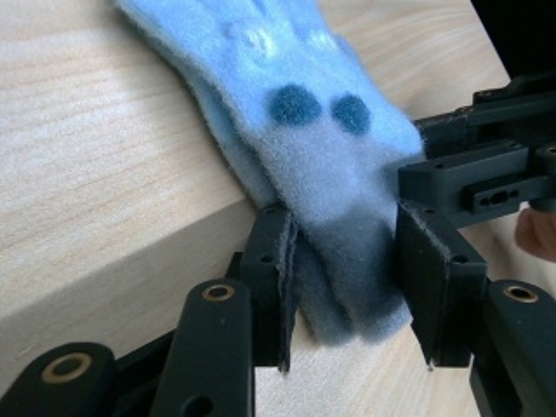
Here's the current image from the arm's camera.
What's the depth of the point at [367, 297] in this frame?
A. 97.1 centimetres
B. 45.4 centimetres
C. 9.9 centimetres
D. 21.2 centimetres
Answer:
C
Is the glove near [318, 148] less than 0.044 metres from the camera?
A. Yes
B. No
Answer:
B
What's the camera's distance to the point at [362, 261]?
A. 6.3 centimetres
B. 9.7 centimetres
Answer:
B
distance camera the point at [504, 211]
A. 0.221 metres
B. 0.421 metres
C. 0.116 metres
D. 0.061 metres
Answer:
C
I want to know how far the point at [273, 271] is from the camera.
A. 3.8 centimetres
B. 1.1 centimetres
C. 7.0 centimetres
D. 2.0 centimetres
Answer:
C
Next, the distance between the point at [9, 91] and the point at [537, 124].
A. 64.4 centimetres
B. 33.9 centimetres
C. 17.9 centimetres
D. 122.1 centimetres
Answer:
C
